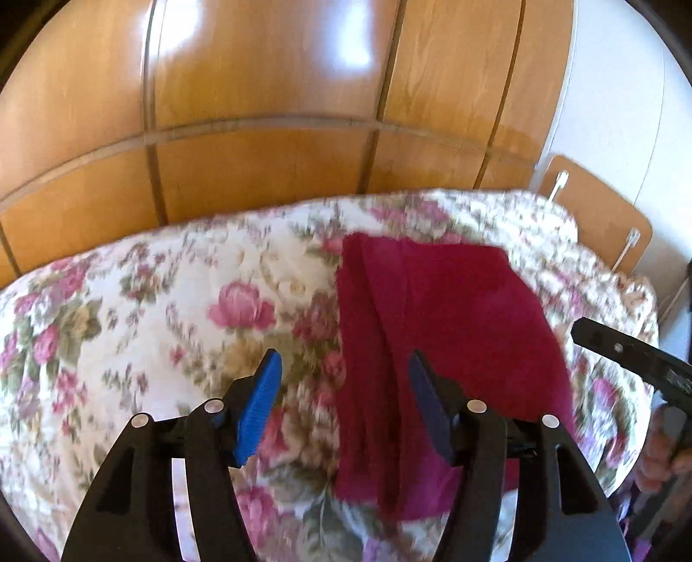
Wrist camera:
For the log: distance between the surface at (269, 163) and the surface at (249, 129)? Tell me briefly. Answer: Best guess: 0.073 metres.
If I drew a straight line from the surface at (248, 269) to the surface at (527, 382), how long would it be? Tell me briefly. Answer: Close to 0.300 metres.
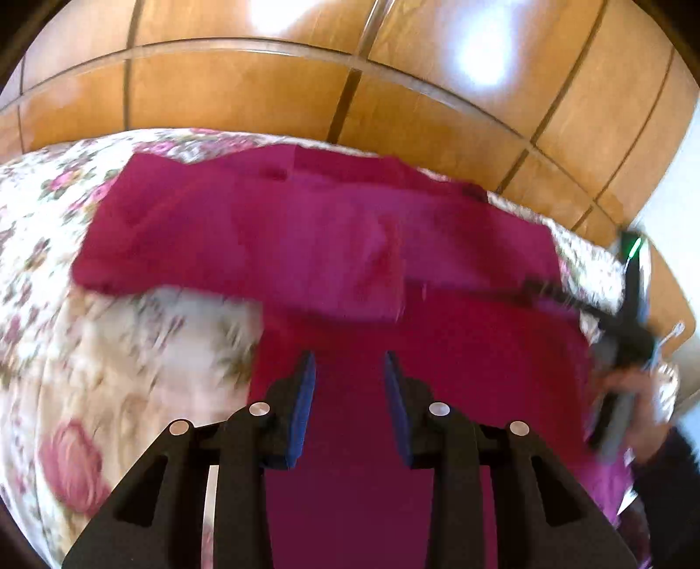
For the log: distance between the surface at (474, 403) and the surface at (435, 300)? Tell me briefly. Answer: Best guess: 0.085 metres.
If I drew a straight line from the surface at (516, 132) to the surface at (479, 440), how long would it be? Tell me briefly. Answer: Close to 0.580 metres.
